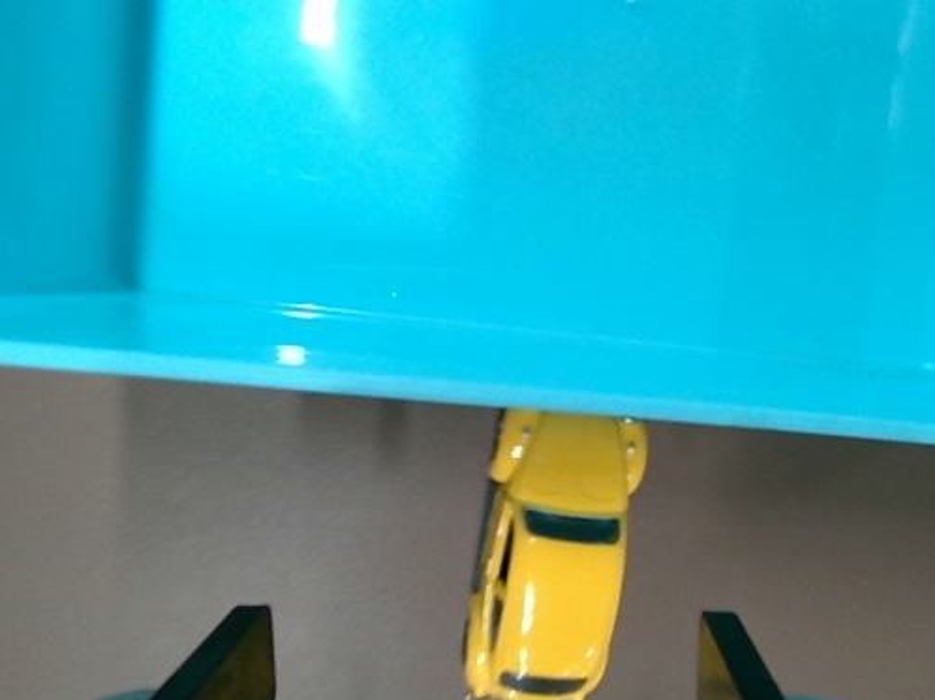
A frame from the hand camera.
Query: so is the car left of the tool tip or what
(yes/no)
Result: No.
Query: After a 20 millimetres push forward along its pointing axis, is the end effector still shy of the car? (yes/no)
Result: Yes.
